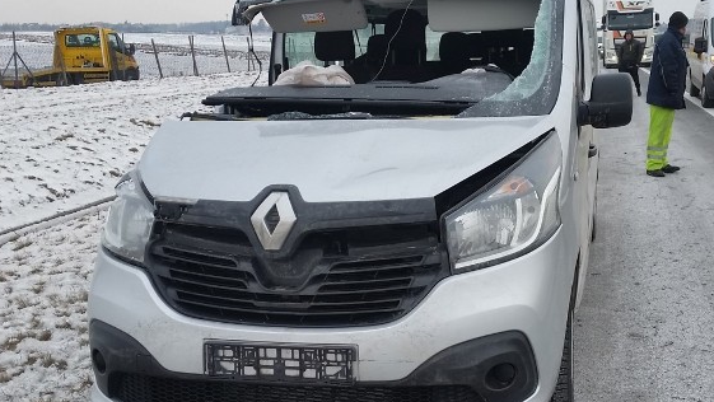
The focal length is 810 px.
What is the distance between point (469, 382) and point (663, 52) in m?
7.66

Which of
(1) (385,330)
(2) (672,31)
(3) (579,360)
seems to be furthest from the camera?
(2) (672,31)

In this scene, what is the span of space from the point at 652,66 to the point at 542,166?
24.0ft

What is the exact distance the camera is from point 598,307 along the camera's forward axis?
4624 millimetres

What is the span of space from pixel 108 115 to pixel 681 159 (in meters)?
9.12

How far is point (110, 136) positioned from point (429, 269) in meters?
9.90

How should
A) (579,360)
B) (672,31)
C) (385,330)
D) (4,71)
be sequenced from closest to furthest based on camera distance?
1. (385,330)
2. (579,360)
3. (672,31)
4. (4,71)

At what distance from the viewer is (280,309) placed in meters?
2.59

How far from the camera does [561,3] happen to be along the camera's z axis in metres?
3.81

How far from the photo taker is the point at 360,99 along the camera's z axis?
346 cm

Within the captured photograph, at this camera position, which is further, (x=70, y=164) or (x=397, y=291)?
(x=70, y=164)

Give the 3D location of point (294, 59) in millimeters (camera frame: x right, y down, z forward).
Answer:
(-383, -883, 5129)

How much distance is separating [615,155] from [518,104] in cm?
796

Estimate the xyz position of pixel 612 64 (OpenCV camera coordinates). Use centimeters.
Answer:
(990, -530, 3085)

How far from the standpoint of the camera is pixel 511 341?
98.4 inches

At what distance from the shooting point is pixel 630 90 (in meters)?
3.59

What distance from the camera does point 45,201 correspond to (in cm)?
854

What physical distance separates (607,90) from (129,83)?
2317 centimetres

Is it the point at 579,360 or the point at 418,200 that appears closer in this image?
the point at 418,200

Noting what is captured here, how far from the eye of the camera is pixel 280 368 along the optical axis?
2.56 m

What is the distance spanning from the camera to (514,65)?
14.7 ft

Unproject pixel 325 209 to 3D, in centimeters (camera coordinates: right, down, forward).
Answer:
(-10, 3, 258)

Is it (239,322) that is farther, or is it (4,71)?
(4,71)
